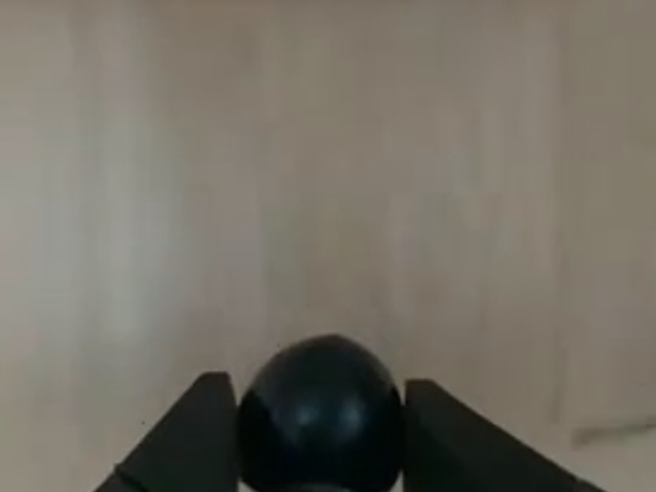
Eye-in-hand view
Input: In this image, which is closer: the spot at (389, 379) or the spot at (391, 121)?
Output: the spot at (389, 379)
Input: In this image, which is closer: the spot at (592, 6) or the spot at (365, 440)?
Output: the spot at (365, 440)
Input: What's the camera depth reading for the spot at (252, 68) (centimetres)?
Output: 12 cm
